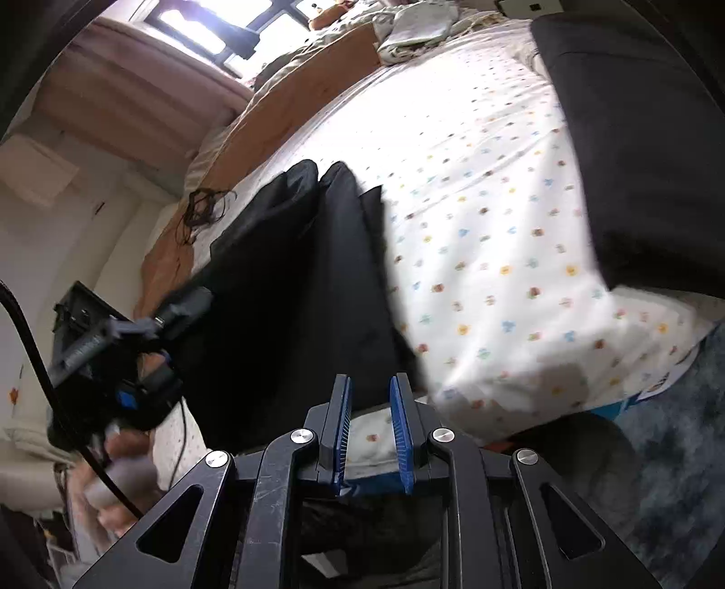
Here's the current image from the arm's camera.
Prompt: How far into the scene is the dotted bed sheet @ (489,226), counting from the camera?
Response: From where the picture was taken, the dotted bed sheet @ (489,226) is about 19.1cm away.

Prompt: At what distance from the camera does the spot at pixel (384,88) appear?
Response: Seen from the camera, the spot at pixel (384,88) lies at a depth of 46.6cm.

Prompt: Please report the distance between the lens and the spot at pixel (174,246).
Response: Along the camera's viewing axis, the spot at pixel (174,246) is 90.1cm out.

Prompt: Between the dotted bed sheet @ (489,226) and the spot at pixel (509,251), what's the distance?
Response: Between the dotted bed sheet @ (489,226) and the spot at pixel (509,251), the distance is 2.9cm.

